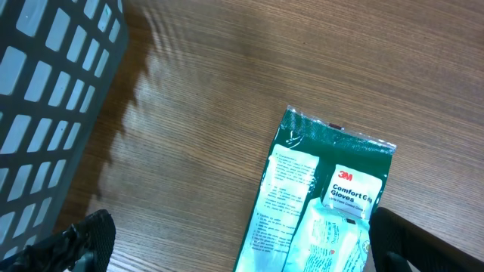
Side of the green glove package at (323,180) with respect to the end effector: left or right?
Right.
By how much should the gripper move forward to bring its tips level with the green glove package at (323,180)?
0.151 m.
